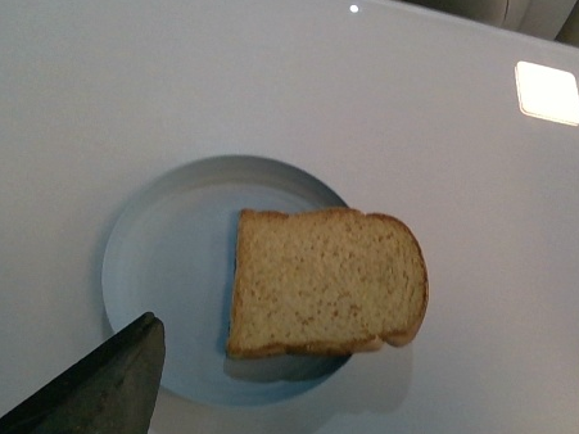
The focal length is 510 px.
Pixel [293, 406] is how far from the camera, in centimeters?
35.0 centimeters
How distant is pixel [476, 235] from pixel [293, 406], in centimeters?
22.9 centimeters
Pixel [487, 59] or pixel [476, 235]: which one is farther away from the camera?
pixel [487, 59]
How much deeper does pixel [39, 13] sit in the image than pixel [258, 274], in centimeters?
14.7 centimeters
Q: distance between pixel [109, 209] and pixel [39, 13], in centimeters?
24.7 centimeters
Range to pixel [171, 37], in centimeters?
53.4 centimeters
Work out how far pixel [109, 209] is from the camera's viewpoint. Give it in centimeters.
41.3 centimeters
